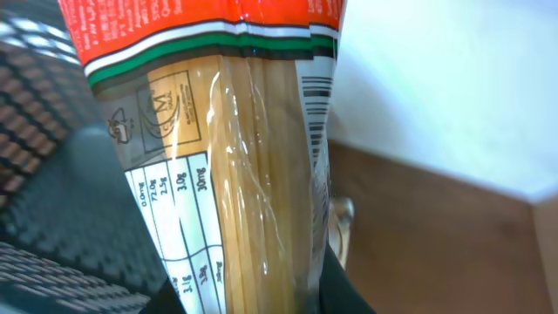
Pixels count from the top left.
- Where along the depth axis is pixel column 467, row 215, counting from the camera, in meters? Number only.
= 0.577
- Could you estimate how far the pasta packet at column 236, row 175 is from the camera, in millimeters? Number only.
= 61
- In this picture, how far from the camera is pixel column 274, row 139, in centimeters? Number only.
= 6.3
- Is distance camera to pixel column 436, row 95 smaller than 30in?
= yes
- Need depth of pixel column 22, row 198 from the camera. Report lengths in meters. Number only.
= 0.444
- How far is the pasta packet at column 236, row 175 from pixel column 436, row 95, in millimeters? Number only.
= 493
